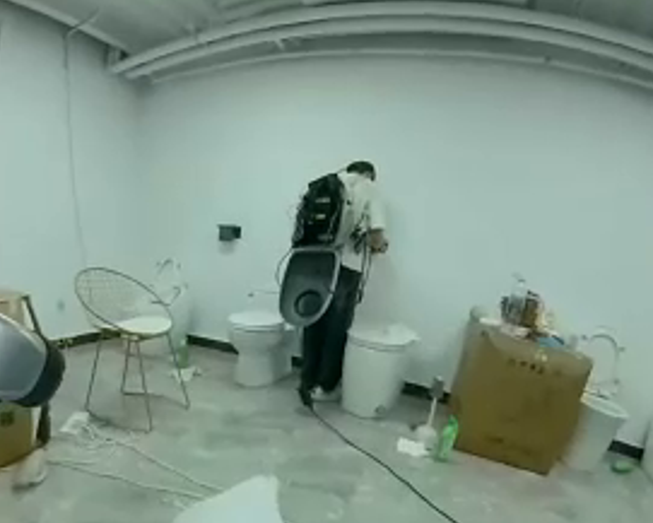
How far is the point at (213, 83) to the point at (22, 210)? Report lengths in meters. Digits only.

1.83

How far back from the lens is the point at (355, 292)? Report lengths in meters. Digits only.

2.23

The point at (68, 206) or the point at (562, 415): which one is nearer the camera?

point at (562, 415)

